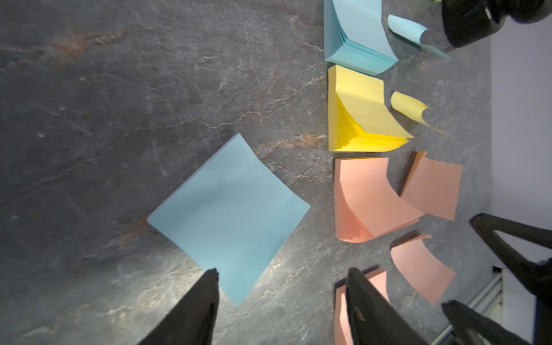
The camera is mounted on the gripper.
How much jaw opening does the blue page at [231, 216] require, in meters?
About 0.081 m
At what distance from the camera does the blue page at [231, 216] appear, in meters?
About 0.131 m
